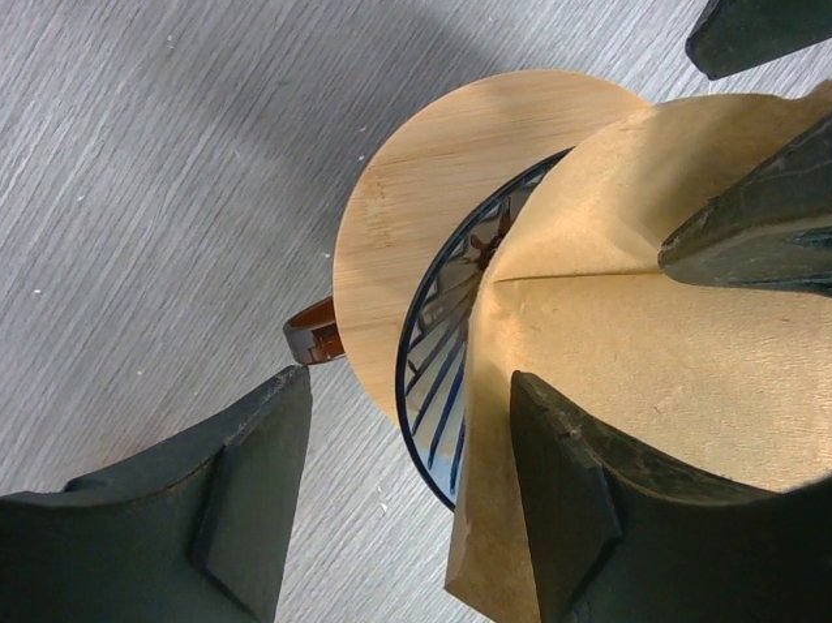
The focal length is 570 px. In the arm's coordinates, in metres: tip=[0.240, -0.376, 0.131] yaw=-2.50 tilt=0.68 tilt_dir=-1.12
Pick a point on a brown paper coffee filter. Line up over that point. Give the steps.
Brown paper coffee filter: at (764, 382)
Where the gripper would land: (399, 361)
Offset right in the picture ≈ 0.084 m
Offset up in the picture ≈ 0.004 m
Picture right, in the arm's axes = (cos(yaw), sin(yaw)) = (cos(-2.50), sin(-2.50)) = (-0.801, -0.598)
Picture up, in the arm's axes = (-sin(yaw), cos(yaw)) = (0.598, -0.801)
Move = offset right × picture right + offset up × picture up = 0.084 × (-0.801, -0.598) + 0.004 × (0.598, -0.801) = (-0.065, -0.053) m
Goal = tip + move = (0.240, -0.376) + (-0.065, -0.053) = (0.175, -0.429) m
Length of the move = √((-0.065)² + (-0.053)²) = 0.084 m
Lined up already (within 0.02 m)? 0.084 ≥ 0.02, so no
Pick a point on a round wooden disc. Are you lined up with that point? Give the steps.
Round wooden disc: at (519, 115)
Where the gripper would land: (399, 361)
Offset right in the picture ≈ 0.033 m
Offset up in the picture ≈ 0.070 m
Picture right, in the arm's axes = (cos(yaw), sin(yaw)) = (cos(-2.50), sin(-2.50)) = (-0.801, -0.598)
Picture up, in the arm's axes = (-sin(yaw), cos(yaw)) = (0.598, -0.801)
Move = offset right × picture right + offset up × picture up = 0.033 × (-0.801, -0.598) + 0.070 × (0.598, -0.801) = (0.015, -0.076) m
Goal = tip + move = (0.240, -0.376) + (0.015, -0.076) = (0.255, -0.452) m
Length of the move = √(0.015² + (-0.076)²) = 0.077 m
Lined up (within 0.02 m)? 0.077 ≥ 0.02, so no
